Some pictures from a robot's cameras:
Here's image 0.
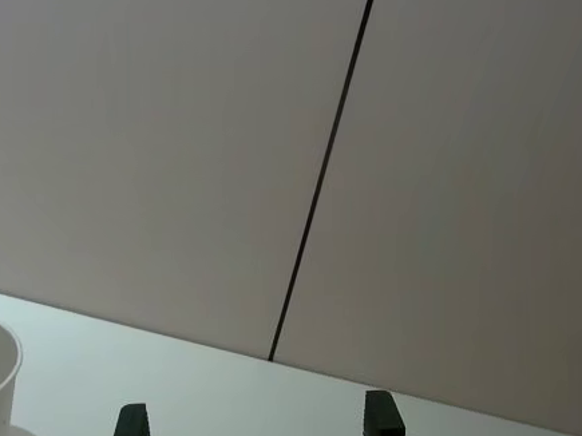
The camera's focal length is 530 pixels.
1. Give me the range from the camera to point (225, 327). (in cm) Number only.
47.8
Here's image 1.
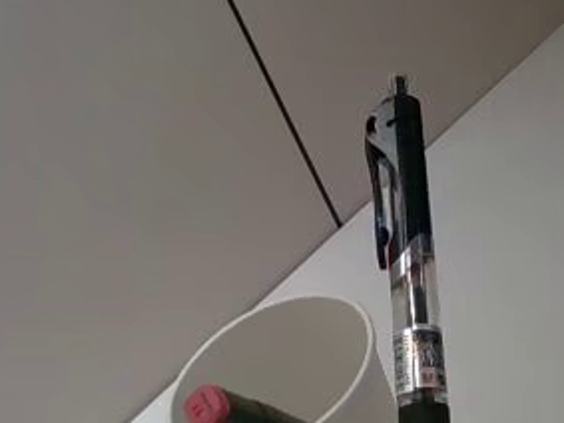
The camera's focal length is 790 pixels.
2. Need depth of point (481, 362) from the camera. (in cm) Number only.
41.7
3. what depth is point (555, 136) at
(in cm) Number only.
57.6
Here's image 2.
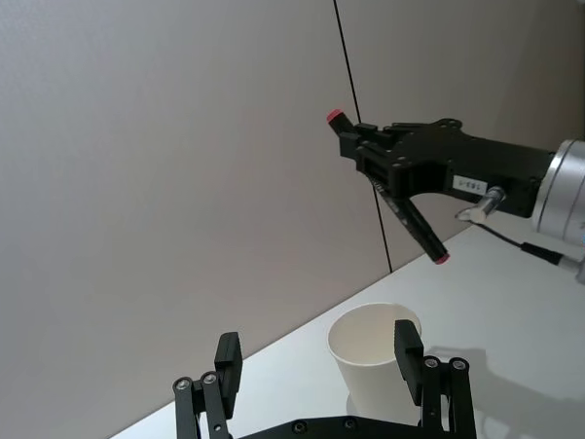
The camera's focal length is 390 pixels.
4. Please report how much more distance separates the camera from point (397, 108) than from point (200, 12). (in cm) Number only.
15.1
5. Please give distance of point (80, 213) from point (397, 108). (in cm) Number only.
44.6
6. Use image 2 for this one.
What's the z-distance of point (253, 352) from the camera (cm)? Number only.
54.0
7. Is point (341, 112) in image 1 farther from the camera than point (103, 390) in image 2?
Yep.
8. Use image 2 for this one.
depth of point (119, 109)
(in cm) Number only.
40.5
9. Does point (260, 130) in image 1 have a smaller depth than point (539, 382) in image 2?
Nope.
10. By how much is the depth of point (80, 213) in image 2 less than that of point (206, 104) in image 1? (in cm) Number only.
10.8
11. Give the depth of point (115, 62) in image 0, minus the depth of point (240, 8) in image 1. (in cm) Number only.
-12.7
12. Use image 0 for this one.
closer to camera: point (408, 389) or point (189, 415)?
point (189, 415)
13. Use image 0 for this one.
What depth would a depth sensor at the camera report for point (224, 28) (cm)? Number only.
38.0
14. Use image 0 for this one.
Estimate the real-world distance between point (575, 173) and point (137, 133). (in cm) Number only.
32.8
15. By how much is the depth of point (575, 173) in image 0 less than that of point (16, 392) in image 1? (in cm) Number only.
7.3
